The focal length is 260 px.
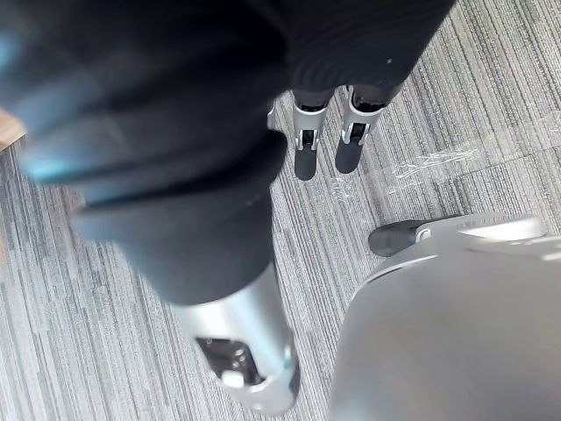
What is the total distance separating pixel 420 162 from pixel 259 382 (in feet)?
1.835

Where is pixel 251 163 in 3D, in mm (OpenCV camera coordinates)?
(-5, -13, 61)

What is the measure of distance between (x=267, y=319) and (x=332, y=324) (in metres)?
0.576

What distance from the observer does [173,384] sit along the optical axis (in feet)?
2.502

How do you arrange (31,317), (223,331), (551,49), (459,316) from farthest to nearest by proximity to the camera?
(31,317) > (551,49) > (459,316) > (223,331)

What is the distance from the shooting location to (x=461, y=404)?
10.8 cm

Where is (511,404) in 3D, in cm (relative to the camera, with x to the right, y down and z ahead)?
(9.3, 7.2, 10.1)

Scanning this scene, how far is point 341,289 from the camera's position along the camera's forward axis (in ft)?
1.964

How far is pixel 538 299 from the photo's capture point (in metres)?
0.142

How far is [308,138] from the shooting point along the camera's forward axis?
0.606 ft

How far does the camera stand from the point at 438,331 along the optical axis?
0.146 metres

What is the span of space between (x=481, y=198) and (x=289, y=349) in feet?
1.869

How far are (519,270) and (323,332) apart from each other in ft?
1.655

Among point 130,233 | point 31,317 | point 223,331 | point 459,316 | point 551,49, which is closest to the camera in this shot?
point 130,233

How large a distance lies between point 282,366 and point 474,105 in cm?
61.6

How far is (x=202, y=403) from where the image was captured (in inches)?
28.82

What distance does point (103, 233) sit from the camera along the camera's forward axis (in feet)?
0.210

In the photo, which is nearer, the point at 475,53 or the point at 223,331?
the point at 223,331

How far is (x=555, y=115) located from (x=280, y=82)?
66.3 cm

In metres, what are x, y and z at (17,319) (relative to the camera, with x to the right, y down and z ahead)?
(-0.986, 0.384, 1.021)

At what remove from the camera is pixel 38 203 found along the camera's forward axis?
36.85 inches

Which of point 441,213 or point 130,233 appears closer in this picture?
point 130,233

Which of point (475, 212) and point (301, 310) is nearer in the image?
point (475, 212)
